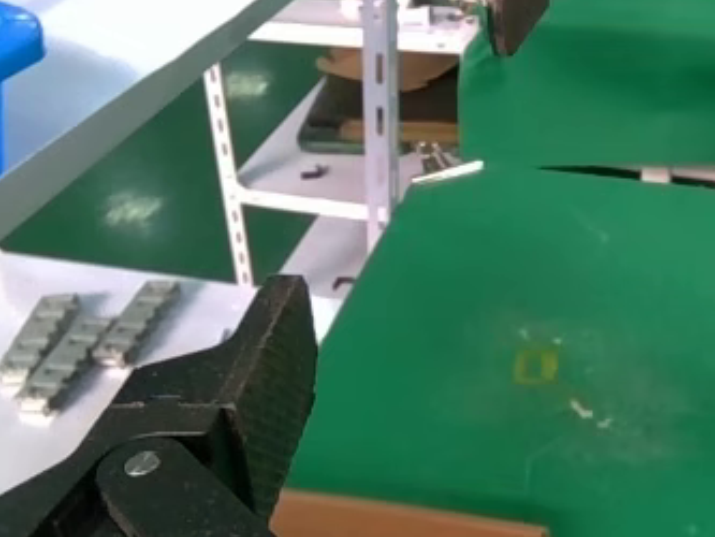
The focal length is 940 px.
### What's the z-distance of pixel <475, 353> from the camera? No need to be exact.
28 inches

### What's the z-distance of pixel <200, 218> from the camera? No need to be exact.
90 inches

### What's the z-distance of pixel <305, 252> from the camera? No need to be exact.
82 inches

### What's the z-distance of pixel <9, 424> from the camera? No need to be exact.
34 inches

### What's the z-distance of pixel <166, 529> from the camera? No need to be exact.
4 inches

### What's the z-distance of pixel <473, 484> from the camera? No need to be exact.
24 inches

